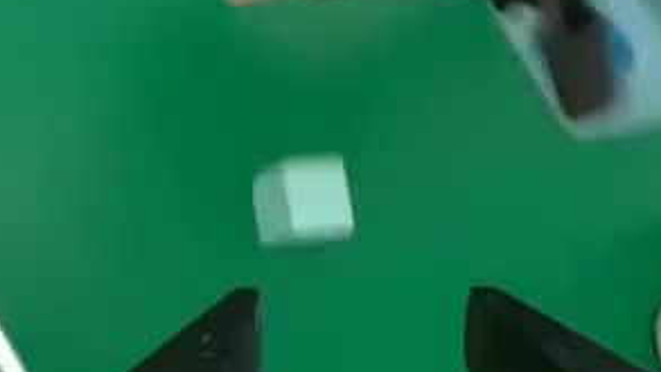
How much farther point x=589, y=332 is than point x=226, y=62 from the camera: nine centimetres.
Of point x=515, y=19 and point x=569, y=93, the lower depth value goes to point x=569, y=93.
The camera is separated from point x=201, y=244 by thirty centimetres.
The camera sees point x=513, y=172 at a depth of forty-one centimetres.
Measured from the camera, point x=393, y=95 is thirty-eight centimetres away.
